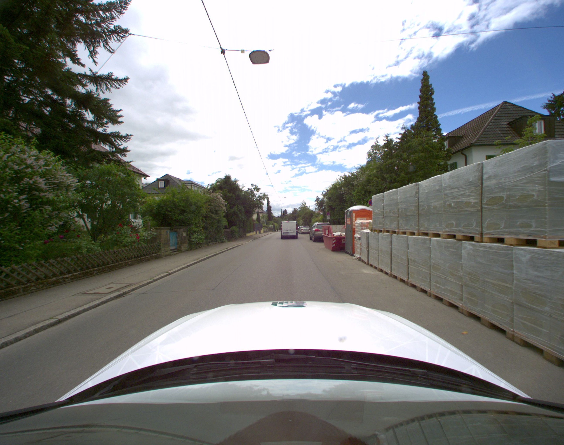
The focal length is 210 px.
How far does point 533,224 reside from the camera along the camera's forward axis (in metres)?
2.49

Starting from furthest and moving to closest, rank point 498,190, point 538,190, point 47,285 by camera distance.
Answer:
point 47,285 > point 498,190 > point 538,190

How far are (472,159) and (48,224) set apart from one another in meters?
23.1

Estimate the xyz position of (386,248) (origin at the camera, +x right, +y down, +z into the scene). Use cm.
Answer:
(294, 79, 614)

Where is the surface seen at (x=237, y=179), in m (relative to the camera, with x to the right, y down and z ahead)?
(-5.77, -4.96, 25.28)

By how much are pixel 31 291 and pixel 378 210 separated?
9181 millimetres

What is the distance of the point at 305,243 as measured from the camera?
16801mm

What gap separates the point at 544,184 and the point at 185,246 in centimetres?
1306

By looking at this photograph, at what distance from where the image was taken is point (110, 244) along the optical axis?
26.2 ft

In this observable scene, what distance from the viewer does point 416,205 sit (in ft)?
16.0

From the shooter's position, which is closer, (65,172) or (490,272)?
(490,272)

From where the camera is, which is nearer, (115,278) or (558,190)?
(558,190)

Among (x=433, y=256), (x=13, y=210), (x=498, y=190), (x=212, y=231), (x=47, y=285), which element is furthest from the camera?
(x=212, y=231)

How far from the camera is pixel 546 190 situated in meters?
2.43

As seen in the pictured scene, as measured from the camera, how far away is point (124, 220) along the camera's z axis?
9242 millimetres

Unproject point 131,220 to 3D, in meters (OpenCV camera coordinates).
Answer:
(-6.90, -0.06, 9.43)

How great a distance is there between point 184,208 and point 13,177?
7.29m

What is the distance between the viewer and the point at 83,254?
21.2 feet

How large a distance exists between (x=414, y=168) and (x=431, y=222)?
1157 cm

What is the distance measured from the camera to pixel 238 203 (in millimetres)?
24380

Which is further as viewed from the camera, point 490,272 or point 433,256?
point 433,256

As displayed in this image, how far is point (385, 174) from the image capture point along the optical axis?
43.9 feet

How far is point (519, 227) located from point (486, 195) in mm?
661
